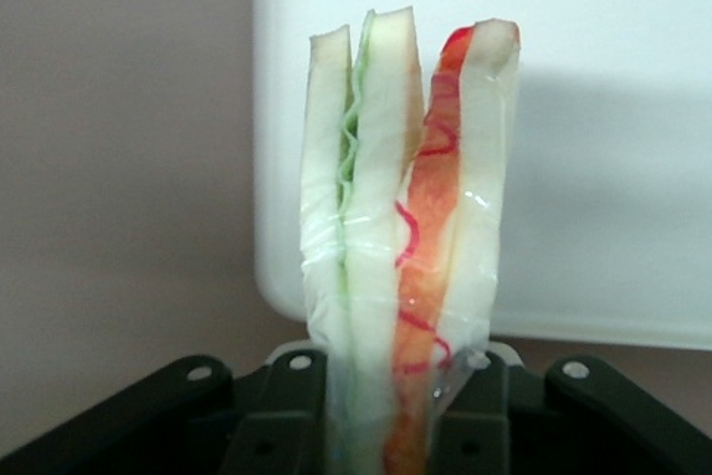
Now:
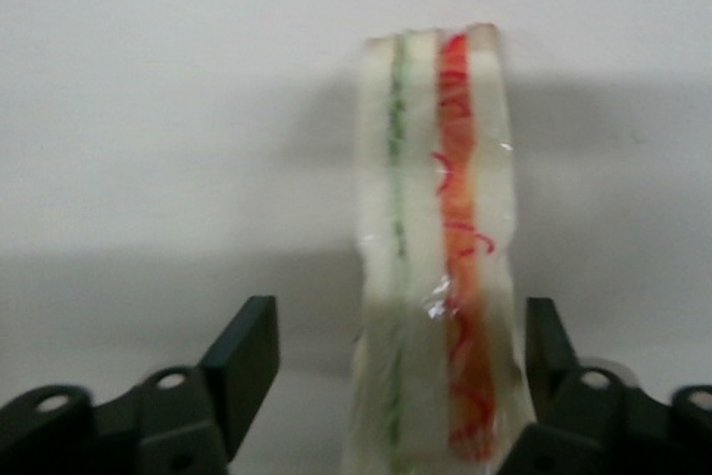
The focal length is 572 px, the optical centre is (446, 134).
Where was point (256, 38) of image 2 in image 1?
[496, 12]
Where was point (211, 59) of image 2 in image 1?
[464, 23]
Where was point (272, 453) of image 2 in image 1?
hidden
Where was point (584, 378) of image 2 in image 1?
on the gripper
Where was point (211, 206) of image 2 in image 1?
hidden
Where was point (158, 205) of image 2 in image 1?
hidden
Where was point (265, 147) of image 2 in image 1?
hidden
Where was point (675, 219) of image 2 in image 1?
out of view
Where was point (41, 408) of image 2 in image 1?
on the gripper
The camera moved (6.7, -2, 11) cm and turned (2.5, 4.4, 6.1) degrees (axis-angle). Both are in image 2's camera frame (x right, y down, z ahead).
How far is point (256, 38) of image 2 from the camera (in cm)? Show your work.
Same point in image 1: (496, 12)
Lens distortion: small
With the camera's turn undone = (496, 12) rotated by (-2.5, -4.4, -6.1) degrees = (440, 36)
Disparity in x = 440 - 256 = 184 px
Pixels from centre = 440 - 446 = -6 px
Depth = (focal length * move right - pixels from centre * move ahead) / disparity = (572 * 6.7 - (-6) * 11) / 184 = (3832.4 - (-66)) / 184 = 3898.4 / 184 = 21.2 cm
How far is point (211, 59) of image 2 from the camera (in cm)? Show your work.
Same point in image 1: (464, 23)
Lens distortion: small
With the camera's turn undone = (464, 23) rotated by (-2.5, -4.4, -6.1) degrees = (410, 50)
Disparity in x = 410 - 211 = 199 px
Pixels from centre = 410 - 446 = -36 px
Depth = (focal length * move right - pixels from centre * move ahead) / disparity = (572 * 6.7 - (-36) * 11) / 199 = (3832.4 - (-396)) / 199 = 4228.4 / 199 = 21.2 cm
